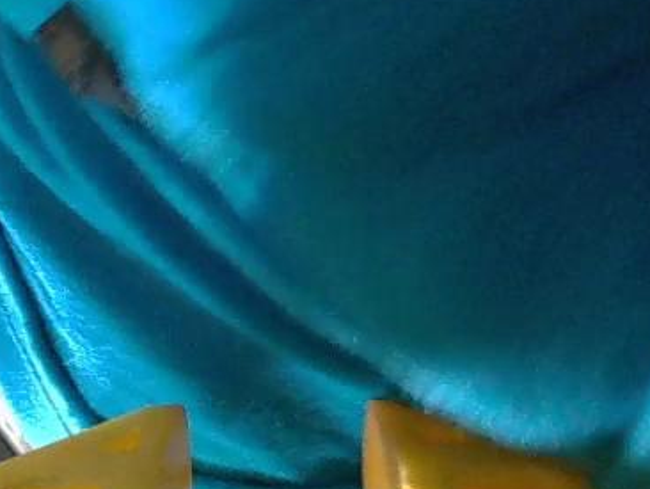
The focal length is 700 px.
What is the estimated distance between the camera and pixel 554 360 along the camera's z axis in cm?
7.4

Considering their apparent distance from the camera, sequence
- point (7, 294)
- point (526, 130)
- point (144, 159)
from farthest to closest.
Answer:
point (7, 294)
point (144, 159)
point (526, 130)

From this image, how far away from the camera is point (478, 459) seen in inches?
3.07

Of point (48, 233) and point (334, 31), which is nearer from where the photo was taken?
point (334, 31)

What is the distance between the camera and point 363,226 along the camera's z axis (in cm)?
7.8

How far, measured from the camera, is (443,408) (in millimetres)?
83

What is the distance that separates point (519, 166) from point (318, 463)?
0.06 meters

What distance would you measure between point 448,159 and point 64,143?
62 millimetres

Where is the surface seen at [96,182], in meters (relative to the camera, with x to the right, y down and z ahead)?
(-0.034, -0.009, 0.102)

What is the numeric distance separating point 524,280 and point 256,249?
0.03 metres

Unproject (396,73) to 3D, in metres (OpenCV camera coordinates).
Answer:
(0.007, -0.017, 0.069)

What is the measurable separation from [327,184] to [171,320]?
42mm

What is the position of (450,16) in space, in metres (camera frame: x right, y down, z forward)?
(0.012, -0.022, 0.065)

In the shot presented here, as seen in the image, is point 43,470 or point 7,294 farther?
point 7,294

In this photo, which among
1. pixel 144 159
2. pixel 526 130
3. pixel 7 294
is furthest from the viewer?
pixel 7 294

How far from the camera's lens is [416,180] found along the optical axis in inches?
2.89

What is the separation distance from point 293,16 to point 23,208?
0.224 feet

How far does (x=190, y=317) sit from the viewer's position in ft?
0.35

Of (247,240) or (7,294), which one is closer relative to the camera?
(247,240)

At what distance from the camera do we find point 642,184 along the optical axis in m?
0.07

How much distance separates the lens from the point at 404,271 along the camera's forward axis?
0.254ft

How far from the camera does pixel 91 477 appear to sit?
7.3 centimetres

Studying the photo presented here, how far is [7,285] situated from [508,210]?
10.0 cm
